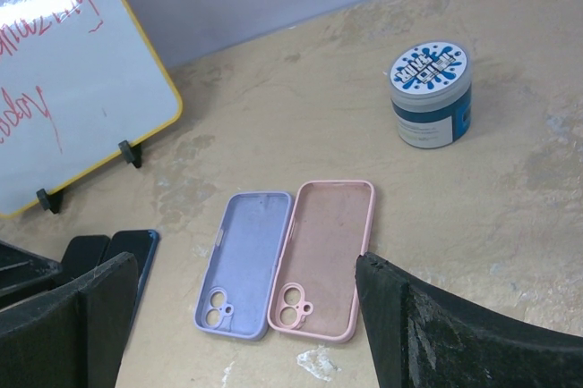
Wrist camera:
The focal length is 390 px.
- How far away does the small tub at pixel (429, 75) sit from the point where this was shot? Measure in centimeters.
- 31.4 centimeters
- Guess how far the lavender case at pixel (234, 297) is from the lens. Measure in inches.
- 14.6 inches
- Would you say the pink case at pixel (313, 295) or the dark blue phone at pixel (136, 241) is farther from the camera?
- The dark blue phone
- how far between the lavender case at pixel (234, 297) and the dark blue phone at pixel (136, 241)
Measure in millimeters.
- 158 millimeters
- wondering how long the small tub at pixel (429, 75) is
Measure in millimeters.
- 89 millimeters
